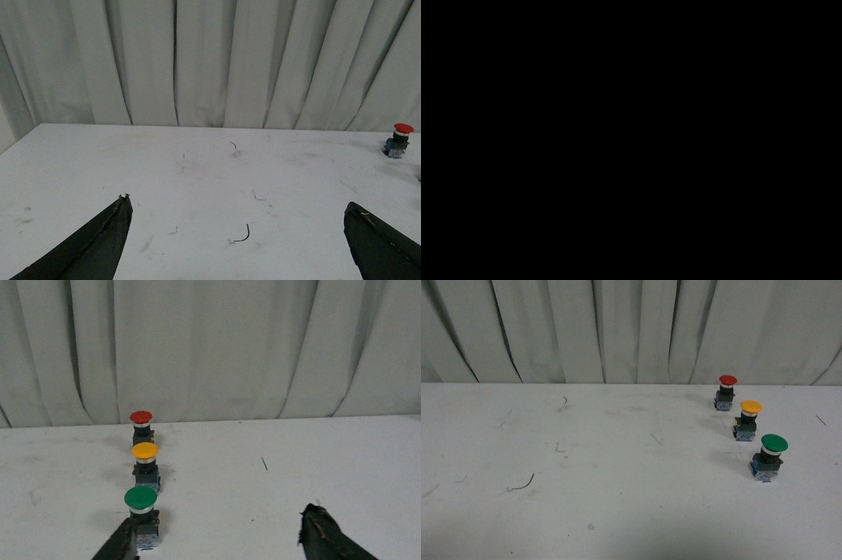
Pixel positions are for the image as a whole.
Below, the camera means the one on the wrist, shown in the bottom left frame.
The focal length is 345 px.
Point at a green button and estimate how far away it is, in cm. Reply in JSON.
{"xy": [140, 498], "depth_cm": 40.0}
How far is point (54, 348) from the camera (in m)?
0.601
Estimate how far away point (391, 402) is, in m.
0.713
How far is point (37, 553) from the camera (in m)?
0.429
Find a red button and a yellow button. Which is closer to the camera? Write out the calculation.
Red button: pixel (140, 417), depth ≈ 58.3 cm
Yellow button: pixel (145, 452), depth ≈ 48.5 cm
Comparison: 48.5 < 58.3
Closer: yellow button
